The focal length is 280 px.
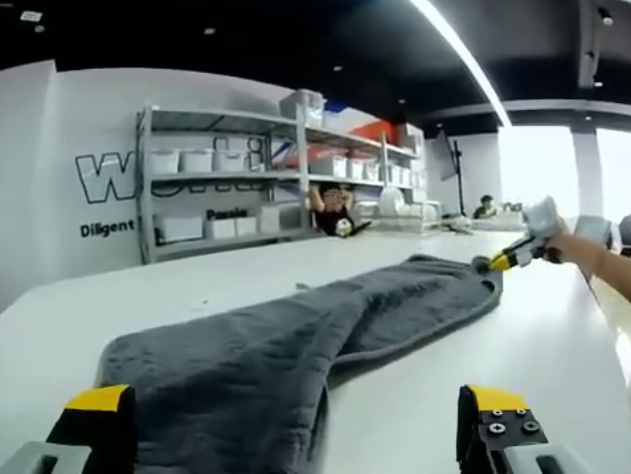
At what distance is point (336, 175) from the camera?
3225 mm

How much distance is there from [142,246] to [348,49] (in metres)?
3.094

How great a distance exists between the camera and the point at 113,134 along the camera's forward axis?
1.985 m

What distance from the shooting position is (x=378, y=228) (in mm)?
1581

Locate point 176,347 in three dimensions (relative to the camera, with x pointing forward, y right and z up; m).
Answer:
(0.265, -0.153, -0.119)

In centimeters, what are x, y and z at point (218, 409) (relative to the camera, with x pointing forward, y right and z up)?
(15.8, -6.5, -11.8)

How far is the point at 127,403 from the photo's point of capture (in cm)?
7.9

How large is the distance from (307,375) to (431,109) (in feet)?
18.685

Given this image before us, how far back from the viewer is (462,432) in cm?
7.9

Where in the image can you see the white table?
[39,334]

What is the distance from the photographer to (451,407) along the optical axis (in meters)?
0.166

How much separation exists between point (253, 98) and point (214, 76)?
56.0cm

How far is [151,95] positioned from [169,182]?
3.167 ft

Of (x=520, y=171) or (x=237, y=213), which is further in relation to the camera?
(x=520, y=171)

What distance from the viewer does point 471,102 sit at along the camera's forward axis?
4303mm

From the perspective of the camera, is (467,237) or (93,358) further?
(467,237)

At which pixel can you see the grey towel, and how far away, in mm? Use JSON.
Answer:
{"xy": [263, 376], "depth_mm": 194}

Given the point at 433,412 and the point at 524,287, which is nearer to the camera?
the point at 433,412

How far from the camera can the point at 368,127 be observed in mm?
4760
